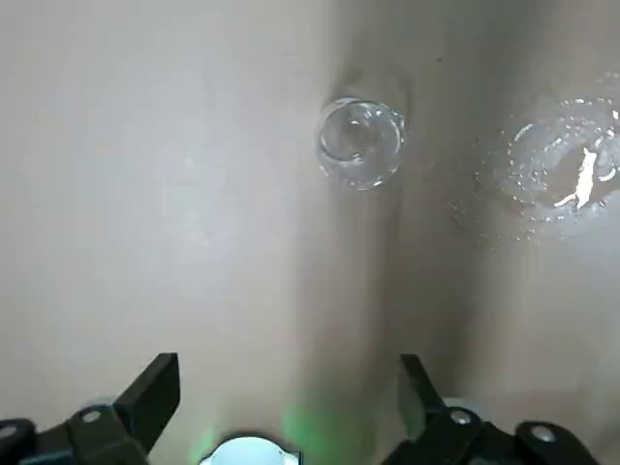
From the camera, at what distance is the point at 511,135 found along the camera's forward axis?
1.690 feet

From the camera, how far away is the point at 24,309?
57.4cm

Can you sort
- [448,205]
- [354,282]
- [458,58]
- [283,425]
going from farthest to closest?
1. [283,425]
2. [354,282]
3. [448,205]
4. [458,58]

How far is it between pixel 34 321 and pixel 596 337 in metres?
0.948

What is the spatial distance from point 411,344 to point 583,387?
0.373 metres

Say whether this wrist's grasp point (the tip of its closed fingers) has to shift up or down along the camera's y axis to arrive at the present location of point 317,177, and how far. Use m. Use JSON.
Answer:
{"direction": "up", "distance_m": 0.134}

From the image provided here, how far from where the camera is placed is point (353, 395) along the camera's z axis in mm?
684

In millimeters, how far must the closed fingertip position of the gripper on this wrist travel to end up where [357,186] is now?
401

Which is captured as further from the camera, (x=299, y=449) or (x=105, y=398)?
(x=299, y=449)

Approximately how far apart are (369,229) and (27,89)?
1.562 ft

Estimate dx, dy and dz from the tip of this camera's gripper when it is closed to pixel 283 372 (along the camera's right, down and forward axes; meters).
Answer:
(-0.041, 0.184, 0.497)

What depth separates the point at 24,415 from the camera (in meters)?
0.650

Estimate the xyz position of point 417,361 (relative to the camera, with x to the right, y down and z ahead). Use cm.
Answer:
(3.8, 4.5, 13.6)

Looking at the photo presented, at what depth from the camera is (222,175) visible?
513mm

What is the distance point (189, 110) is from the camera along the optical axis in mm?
479

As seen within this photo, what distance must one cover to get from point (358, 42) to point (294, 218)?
24.3 centimetres

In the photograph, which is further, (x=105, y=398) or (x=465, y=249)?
(x=105, y=398)

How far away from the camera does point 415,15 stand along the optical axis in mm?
450

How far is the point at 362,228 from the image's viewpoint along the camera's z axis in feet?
1.818

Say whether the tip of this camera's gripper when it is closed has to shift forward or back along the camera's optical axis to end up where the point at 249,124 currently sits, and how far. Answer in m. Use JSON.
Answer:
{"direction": "forward", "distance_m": 0.333}

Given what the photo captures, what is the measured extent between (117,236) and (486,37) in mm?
561

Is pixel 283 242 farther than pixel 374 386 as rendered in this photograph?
No

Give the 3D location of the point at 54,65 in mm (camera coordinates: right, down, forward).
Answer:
(-310, -208, 449)

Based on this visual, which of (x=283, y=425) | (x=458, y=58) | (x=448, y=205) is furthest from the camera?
(x=283, y=425)

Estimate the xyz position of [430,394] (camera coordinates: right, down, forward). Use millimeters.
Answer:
(35, 46, 109)

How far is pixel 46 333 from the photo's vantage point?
59.2 cm

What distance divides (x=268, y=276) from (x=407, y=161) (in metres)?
0.264
